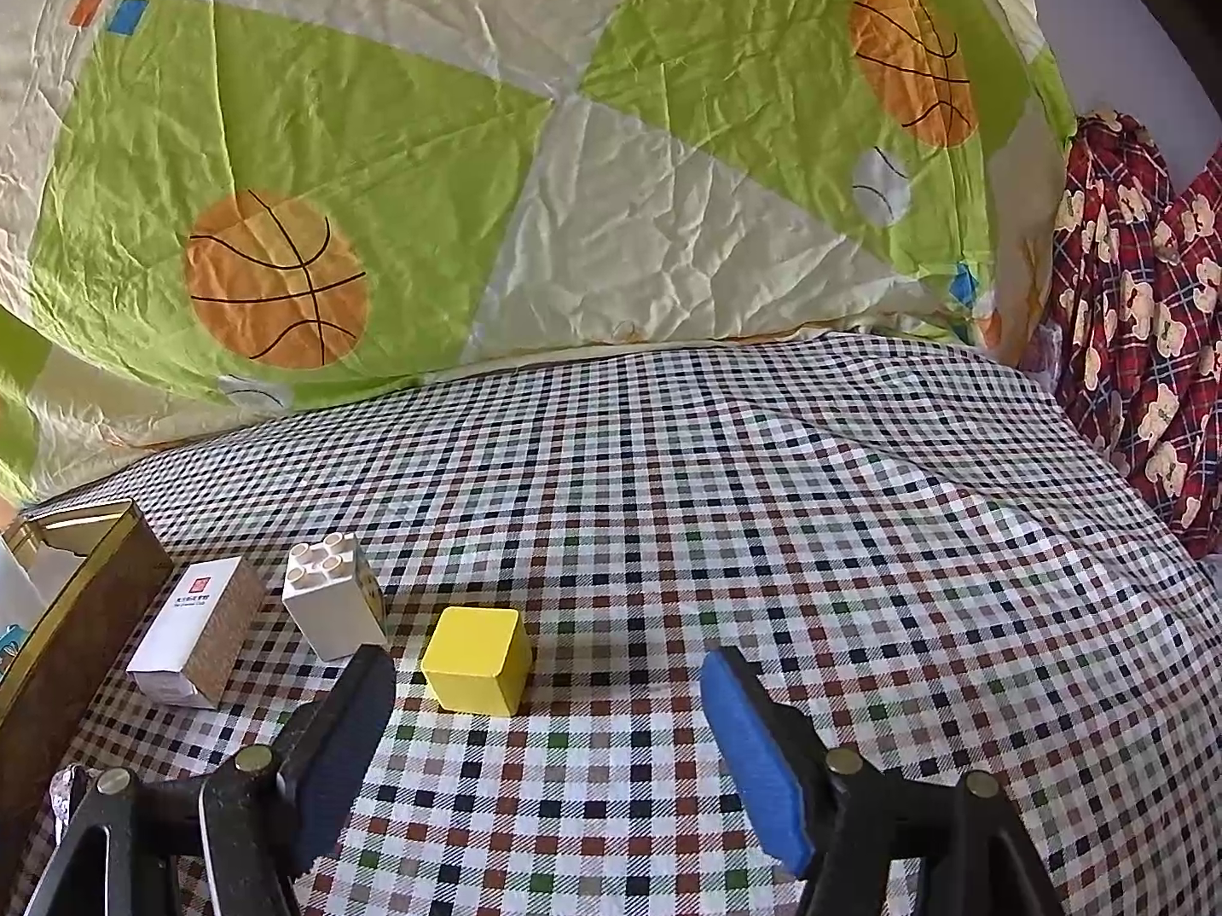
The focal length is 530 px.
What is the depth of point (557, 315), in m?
0.370
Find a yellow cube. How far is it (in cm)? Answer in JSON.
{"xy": [477, 672], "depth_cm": 15.7}
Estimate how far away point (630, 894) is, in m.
0.113
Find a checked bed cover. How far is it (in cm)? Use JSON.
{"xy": [796, 611], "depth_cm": 18.2}
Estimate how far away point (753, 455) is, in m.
0.269
